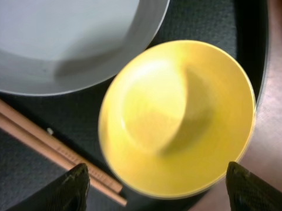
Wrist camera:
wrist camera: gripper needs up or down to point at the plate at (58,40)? up
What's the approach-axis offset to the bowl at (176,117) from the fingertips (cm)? 9.1
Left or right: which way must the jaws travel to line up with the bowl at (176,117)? right
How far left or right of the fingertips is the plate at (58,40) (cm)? left 7.7
